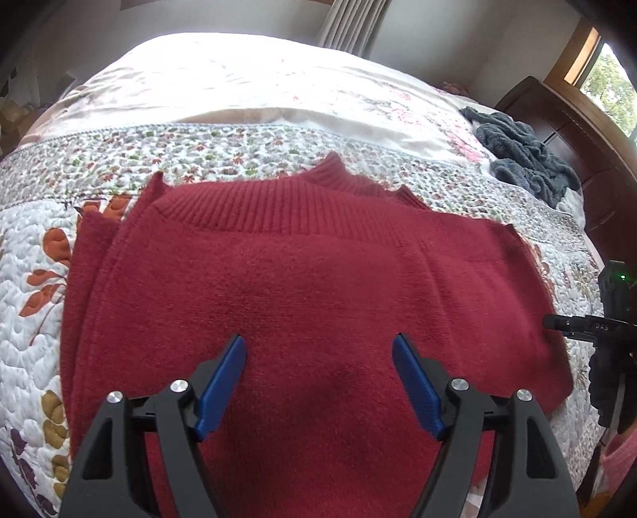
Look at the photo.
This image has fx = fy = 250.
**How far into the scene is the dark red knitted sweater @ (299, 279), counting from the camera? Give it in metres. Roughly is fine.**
0.16 m

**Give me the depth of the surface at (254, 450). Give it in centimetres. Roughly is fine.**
10 cm

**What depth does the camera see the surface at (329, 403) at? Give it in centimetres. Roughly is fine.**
12 cm

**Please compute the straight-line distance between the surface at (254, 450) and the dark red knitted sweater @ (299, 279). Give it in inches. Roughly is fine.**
4 in

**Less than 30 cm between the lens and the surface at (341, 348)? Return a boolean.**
true

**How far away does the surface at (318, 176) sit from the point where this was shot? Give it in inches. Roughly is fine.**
9 in

